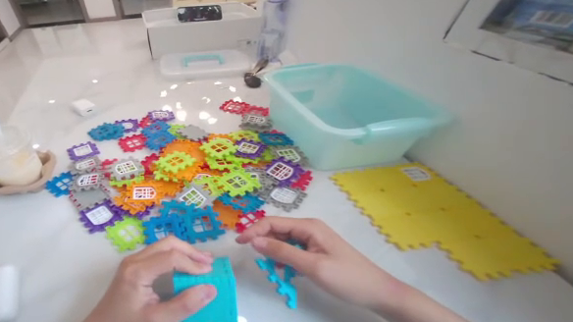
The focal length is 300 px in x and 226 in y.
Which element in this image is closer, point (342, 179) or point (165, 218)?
point (165, 218)

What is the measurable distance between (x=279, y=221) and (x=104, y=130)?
1.328 ft

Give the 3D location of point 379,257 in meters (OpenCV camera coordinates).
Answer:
(0.091, 0.139, 0.432)

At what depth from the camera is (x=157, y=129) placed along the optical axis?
1.740 ft

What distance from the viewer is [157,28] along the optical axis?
840mm

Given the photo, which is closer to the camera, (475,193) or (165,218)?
(165,218)

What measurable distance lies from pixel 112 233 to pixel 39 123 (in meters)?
0.383

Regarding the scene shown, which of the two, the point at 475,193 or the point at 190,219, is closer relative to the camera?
the point at 190,219

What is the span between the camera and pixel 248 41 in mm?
896

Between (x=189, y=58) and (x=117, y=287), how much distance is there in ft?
2.515

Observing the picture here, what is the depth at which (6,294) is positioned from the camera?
269mm

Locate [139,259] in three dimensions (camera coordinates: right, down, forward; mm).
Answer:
(-131, 122, 271)

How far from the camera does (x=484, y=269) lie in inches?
17.67

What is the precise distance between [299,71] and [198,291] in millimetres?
482

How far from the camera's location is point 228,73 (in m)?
0.792

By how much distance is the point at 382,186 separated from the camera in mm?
525

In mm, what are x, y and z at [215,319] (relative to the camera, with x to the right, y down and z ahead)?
(-63, 177, 284)

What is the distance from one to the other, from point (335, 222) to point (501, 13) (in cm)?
37.2

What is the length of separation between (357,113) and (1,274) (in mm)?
614

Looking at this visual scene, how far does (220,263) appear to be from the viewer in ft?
1.027

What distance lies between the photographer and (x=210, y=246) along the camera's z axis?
396 millimetres
